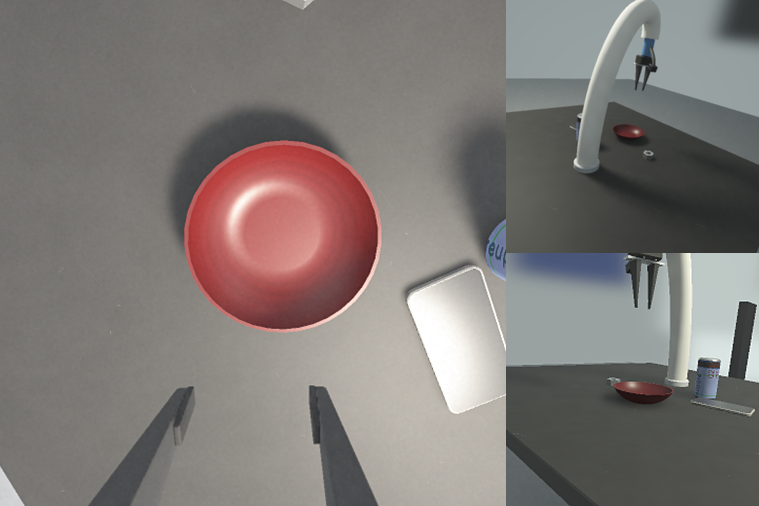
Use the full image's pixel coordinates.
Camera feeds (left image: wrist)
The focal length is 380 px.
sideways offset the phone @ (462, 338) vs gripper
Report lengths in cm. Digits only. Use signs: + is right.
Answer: 18.8
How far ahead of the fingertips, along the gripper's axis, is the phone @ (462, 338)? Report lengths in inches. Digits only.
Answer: 9.6
